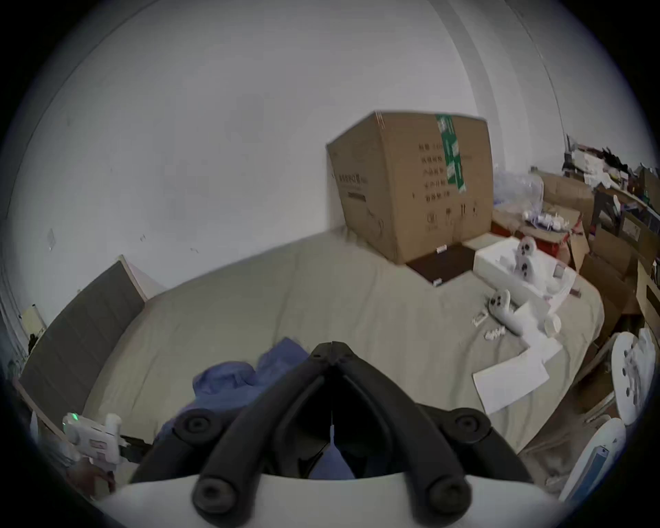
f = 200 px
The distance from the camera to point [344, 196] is 977 mm.
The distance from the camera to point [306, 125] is 866 mm.
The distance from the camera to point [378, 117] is 424 mm.
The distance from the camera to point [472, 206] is 597 mm.
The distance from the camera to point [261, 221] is 1030 mm.
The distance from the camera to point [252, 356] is 417 mm.
